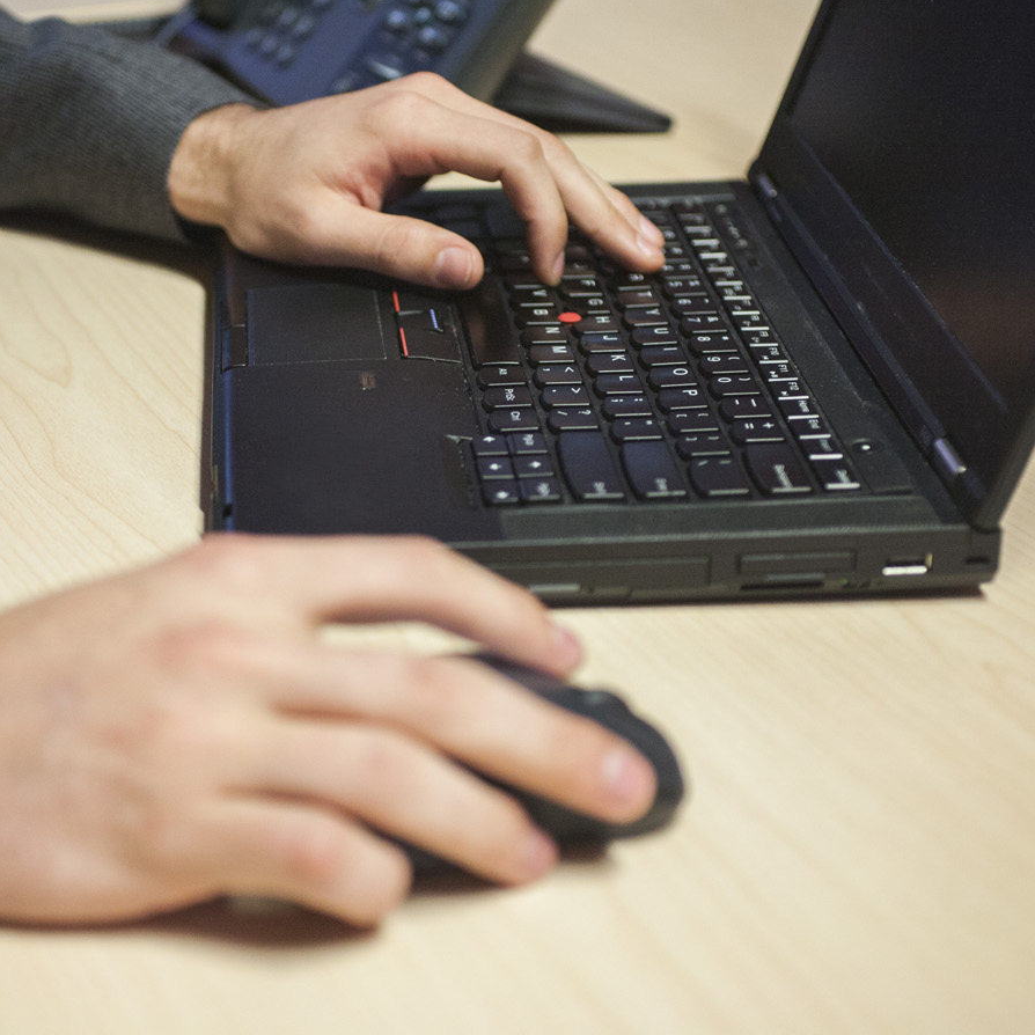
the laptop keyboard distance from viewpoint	19.8in
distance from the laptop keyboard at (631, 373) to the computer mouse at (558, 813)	6.4in
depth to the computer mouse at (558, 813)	15.2in
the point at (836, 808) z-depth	16.0in
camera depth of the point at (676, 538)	17.5in
